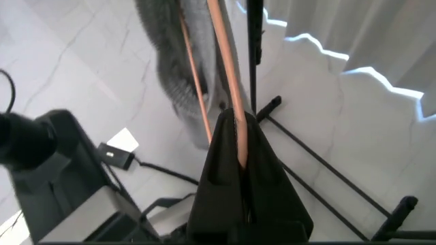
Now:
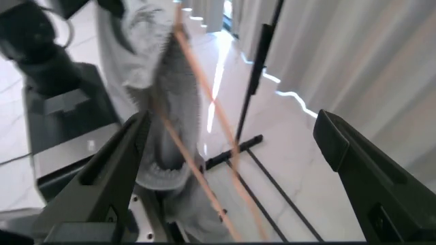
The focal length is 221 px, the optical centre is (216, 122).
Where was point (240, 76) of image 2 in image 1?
[242, 31]
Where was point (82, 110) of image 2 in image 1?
[68, 176]
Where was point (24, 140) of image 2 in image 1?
hidden
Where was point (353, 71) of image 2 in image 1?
out of view
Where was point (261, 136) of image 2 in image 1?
[279, 97]
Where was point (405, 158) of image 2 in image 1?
out of view
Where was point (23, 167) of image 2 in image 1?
hidden
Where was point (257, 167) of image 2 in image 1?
[282, 131]
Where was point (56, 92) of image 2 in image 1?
[33, 164]
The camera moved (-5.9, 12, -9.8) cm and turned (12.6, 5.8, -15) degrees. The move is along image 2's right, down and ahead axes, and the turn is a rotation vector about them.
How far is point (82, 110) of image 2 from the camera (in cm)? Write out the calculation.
In image 1: (68, 176)
Lens distortion: small
Without the rotation = (68, 176) rotated by (-12.6, -5.8, 15) degrees = (4, 187)
Parallax in x = 4 - 82 = -78 px
Pixels from centre = 4 - 216 = -212 px
Depth = (focal length × move right - pixels from centre × move ahead) / parallax = (221 × (-5.9) - (-212) × (-9.8)) / (-78) = (-1303.9 - 2077.6) / (-78) = -3381.5 / (-78) = 43.4 cm
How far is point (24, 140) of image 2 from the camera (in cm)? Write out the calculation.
In image 1: hidden, so can't triangulate
Depth by eye ≈ 116.5 cm
